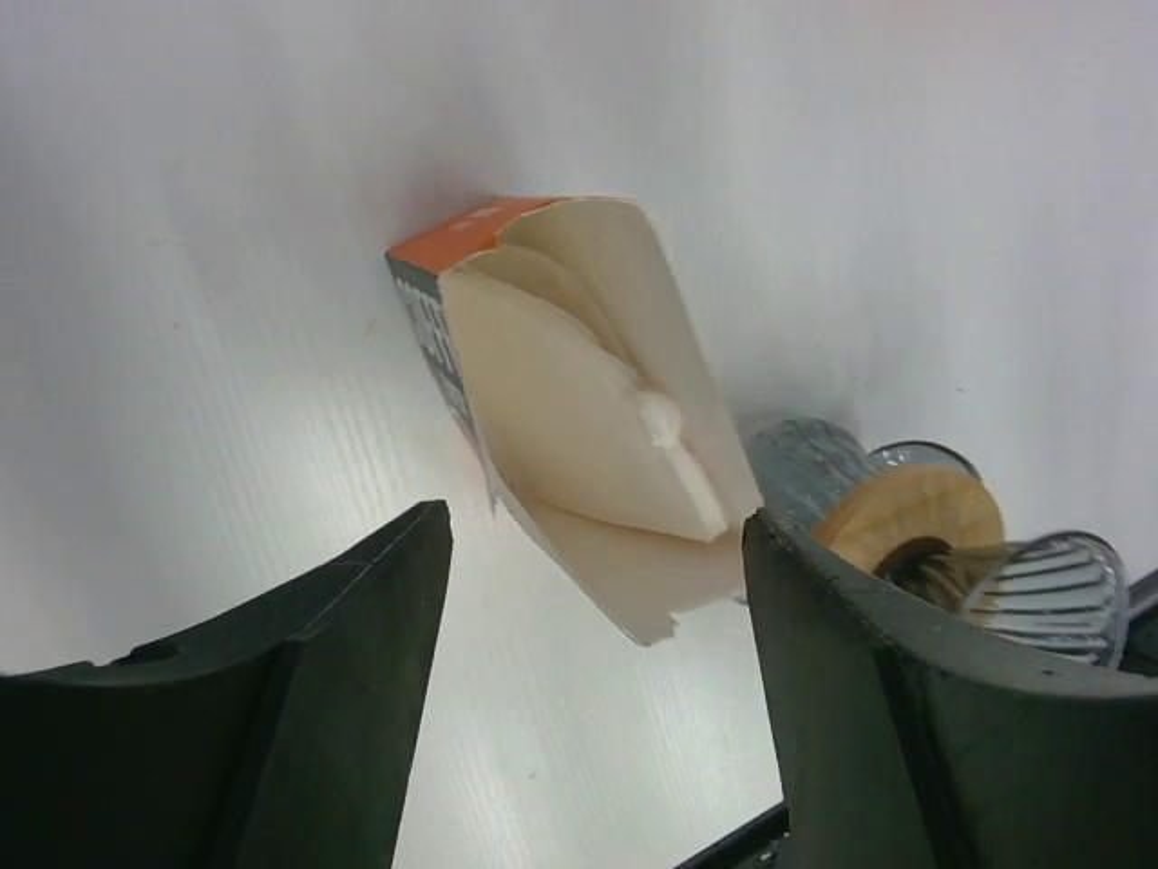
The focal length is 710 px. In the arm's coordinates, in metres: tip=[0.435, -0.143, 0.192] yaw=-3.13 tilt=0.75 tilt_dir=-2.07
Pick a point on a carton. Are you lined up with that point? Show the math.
Carton: at (645, 578)
Spot straight below the gripper: (431, 395)
Error right in the image ≈ 0.047 m
Error up in the image ≈ -0.049 m
Image right, in the arm's axes = (cos(yaw), sin(yaw)) = (cos(-3.13), sin(-3.13)) = (-1.000, -0.012)
Image up, in the arm's axes = (-sin(yaw), cos(yaw)) = (0.012, -1.000)
Move = error right * image right + error up * image up = 0.047 * (-1.000, -0.012) + (-0.049) * (0.012, -1.000) = (-0.048, 0.048) m
Target = tip + move = (0.435, -0.143) + (-0.048, 0.048) = (0.387, -0.095) m
Distance to move = sqrt((-0.048)^2 + 0.048^2) = 0.068 m
Lined up (within 0.02 m)? 0.068 >= 0.02, so no
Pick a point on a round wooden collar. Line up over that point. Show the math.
Round wooden collar: at (914, 502)
Spot straight below the gripper: (431, 395)
Error right in the image ≈ 0.175 m
Error up in the image ≈ -0.041 m
Image right, in the arm's axes = (cos(yaw), sin(yaw)) = (cos(-3.13), sin(-3.13)) = (-1.000, -0.012)
Image up, in the arm's axes = (-sin(yaw), cos(yaw)) = (0.012, -1.000)
Move = error right * image right + error up * image up = 0.175 * (-1.000, -0.012) + (-0.041) * (0.012, -1.000) = (-0.175, 0.039) m
Target = tip + move = (0.435, -0.143) + (-0.175, 0.039) = (0.260, -0.104) m
Distance to move = sqrt((-0.175)^2 + 0.039^2) = 0.179 m
Lined up before moving (within 0.02 m)? 0.179 >= 0.02, so no
